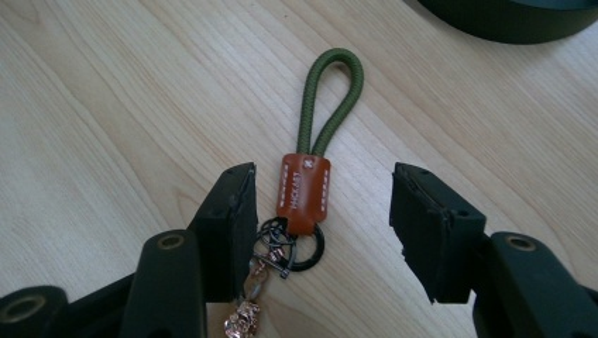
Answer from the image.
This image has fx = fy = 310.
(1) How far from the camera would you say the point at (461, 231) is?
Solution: The depth is 2.7 in.
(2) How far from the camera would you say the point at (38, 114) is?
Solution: The depth is 6.9 in.
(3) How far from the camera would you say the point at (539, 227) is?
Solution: The depth is 6.3 in.
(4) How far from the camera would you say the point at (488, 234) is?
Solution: The depth is 6.3 in.
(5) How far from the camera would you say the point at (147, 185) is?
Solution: The depth is 6.5 in.
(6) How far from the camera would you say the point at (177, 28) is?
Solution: The depth is 7.3 in.
